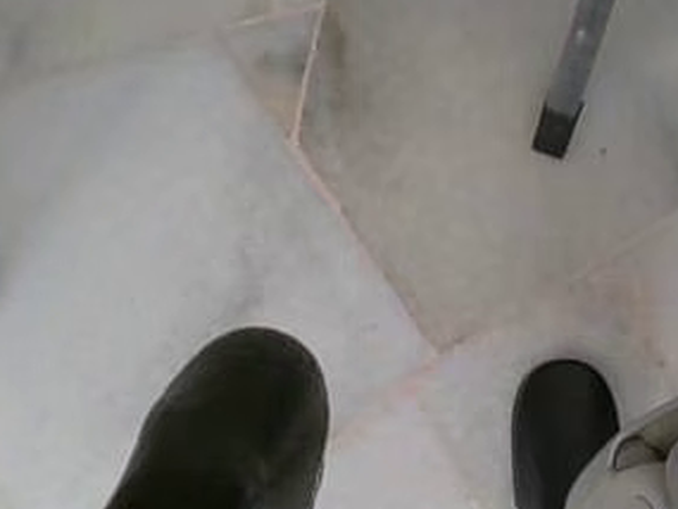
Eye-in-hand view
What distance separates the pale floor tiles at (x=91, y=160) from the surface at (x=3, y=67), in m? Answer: 0.08 m
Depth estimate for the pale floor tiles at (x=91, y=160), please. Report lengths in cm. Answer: 63 cm
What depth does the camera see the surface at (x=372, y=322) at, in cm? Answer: 60 cm
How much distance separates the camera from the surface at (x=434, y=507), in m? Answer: 0.58 m
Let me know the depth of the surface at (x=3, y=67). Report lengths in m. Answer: 0.64 m
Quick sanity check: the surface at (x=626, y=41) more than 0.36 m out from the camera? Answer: yes
